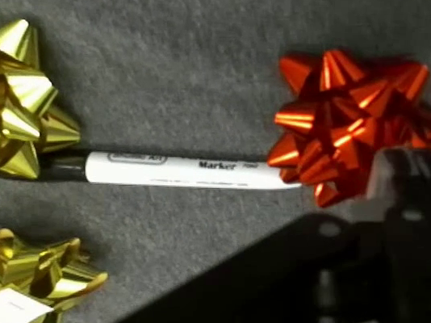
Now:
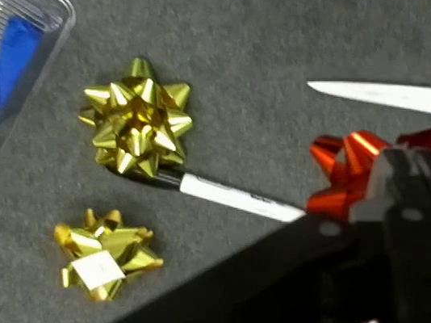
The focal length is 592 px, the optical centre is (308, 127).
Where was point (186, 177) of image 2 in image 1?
[93, 161]
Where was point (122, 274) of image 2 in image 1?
[47, 307]
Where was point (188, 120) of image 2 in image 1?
[46, 84]
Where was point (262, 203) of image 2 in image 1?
[223, 172]
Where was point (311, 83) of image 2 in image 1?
out of view
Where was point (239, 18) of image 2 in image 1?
out of view
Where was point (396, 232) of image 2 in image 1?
on the gripper
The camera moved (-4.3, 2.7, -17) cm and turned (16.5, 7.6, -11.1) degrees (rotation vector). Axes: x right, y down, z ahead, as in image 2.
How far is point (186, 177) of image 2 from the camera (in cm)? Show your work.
Same point in image 1: (93, 161)
Lens distortion: small
Without the rotation = (93, 161) rotated by (-16.5, -7.6, 11.1) degrees = (-36, 290)
Disparity in x = -36 - 186 = -222 px
Pixels from centre = -36 - 308 = -344 px
Depth = (focal length · move right - pixels from centre · move ahead) / disparity = (592 · (-4.3) - (-344) · (-17)) / (-222) = (-2545.6 - 5848) / (-222) = -8393.6 / (-222) = 37.8 cm
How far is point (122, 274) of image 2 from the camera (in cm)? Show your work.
Same point in image 1: (47, 307)
Lens distortion: small
Without the rotation = (47, 307) rotated by (-16.5, -7.6, 11.1) degrees = (-155, 463)
Disparity in x = -155 - 122 = -277 px
Pixels from centre = -155 - 308 = -463 px
Depth = (focal length · move right - pixels from centre · move ahead) / disparity = (592 · (-4.3) - (-463) · (-17)) / (-277) = (-2545.6 - 7871) / (-277) = -10416.6 / (-277) = 37.6 cm
